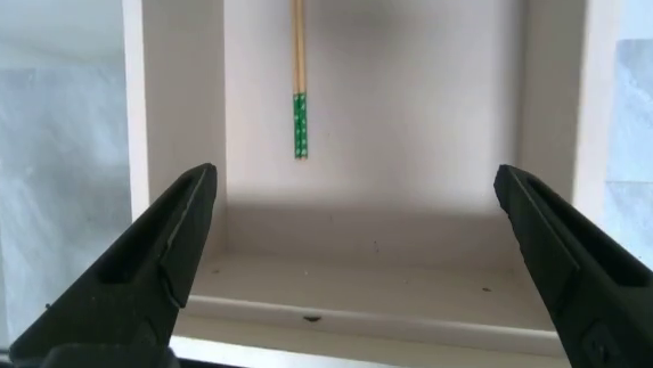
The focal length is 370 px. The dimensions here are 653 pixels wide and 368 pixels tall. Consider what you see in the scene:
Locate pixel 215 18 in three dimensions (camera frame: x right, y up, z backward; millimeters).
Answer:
(-115, 172, -385)

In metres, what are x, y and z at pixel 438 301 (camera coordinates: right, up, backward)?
(0.093, -0.098, -0.305)

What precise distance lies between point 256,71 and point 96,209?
2.386 ft

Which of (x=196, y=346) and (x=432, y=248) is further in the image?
(x=432, y=248)

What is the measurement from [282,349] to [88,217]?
2.867 feet

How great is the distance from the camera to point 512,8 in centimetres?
35.0

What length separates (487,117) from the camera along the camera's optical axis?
0.37 m

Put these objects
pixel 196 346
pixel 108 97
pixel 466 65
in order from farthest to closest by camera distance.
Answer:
pixel 108 97
pixel 466 65
pixel 196 346

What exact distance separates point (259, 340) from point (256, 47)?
29.8 cm

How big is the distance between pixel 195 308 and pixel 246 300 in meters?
0.04

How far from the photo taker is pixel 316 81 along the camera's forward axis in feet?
1.32

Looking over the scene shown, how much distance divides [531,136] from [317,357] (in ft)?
0.86

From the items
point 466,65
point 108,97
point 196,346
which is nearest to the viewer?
point 196,346

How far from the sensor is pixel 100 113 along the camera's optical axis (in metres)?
0.87

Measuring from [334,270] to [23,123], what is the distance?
0.97m

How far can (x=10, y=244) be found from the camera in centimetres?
100.1

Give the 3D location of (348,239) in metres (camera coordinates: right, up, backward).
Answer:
(0.025, -0.063, -0.421)

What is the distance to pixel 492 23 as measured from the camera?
0.36 metres

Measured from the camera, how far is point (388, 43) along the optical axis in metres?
0.38

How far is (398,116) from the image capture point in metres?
0.39

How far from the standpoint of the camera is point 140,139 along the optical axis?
295mm

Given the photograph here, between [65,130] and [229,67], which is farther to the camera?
[65,130]

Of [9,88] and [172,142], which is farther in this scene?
[9,88]
